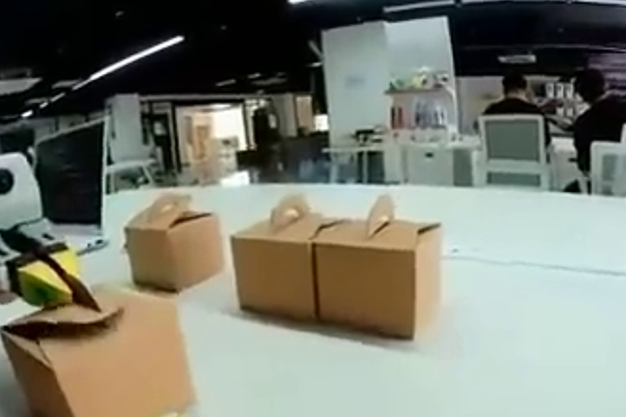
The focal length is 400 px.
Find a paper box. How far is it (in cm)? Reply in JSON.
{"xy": [176, 248], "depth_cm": 48.9}
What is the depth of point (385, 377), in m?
0.29
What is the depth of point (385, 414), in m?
0.25
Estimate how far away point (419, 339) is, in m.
0.33
